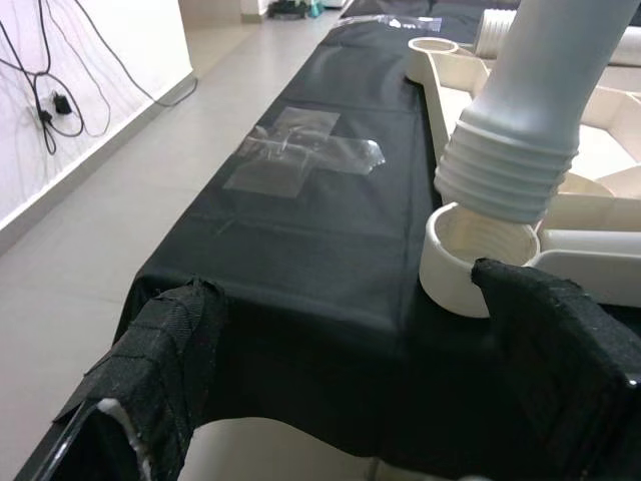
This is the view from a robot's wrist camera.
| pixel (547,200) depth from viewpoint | 6 in |
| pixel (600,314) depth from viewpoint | 3 in |
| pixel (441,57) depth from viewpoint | 16 in |
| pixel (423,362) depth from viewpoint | 7 in |
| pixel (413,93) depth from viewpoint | 16 in |
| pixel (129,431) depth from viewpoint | 2 in |
